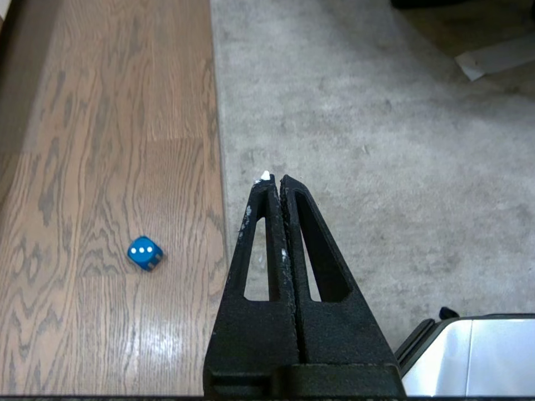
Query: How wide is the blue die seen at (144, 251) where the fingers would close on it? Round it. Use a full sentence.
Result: The blue die seen at (144, 251) measures 6cm across.
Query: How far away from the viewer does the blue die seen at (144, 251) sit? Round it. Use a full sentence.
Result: The range from the camera to the blue die seen at (144, 251) is 66cm.
